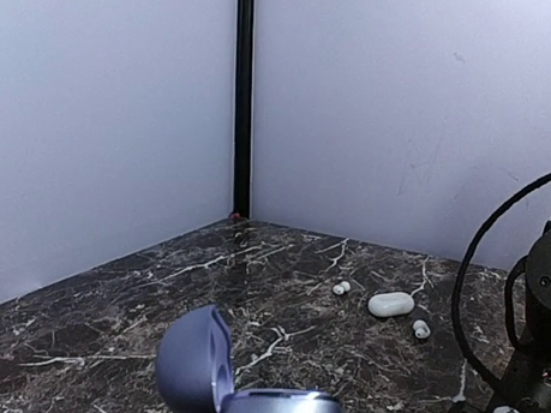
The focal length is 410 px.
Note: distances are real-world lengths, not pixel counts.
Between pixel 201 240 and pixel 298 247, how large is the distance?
198 mm

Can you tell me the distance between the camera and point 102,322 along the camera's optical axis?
19.39 inches

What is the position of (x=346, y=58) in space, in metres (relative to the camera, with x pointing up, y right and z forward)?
(0.325, 0.155, 0.856)

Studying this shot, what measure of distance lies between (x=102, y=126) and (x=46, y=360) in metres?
0.43

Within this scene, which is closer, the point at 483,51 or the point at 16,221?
the point at 16,221

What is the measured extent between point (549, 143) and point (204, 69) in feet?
2.44

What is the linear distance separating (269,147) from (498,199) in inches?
21.69

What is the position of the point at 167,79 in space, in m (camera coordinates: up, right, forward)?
(0.260, -0.219, 0.796)

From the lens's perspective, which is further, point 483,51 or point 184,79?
point 184,79

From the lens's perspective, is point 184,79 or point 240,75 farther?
point 240,75

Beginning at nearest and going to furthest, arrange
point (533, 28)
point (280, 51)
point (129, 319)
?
1. point (129, 319)
2. point (533, 28)
3. point (280, 51)

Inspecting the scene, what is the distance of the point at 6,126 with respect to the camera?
52.2 centimetres

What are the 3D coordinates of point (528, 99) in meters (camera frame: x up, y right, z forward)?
(0.210, 0.485, 0.670)

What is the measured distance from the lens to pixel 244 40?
0.97 meters

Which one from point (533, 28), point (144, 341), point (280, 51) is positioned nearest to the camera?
point (144, 341)

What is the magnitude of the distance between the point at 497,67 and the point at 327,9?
0.39 metres

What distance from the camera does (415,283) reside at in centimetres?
63.4

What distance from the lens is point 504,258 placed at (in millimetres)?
754

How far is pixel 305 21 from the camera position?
0.89 m

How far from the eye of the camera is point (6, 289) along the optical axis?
0.55 meters

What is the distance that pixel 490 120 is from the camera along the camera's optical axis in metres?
0.72

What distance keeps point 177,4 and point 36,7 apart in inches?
12.88

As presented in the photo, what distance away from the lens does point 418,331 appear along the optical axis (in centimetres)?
47.9
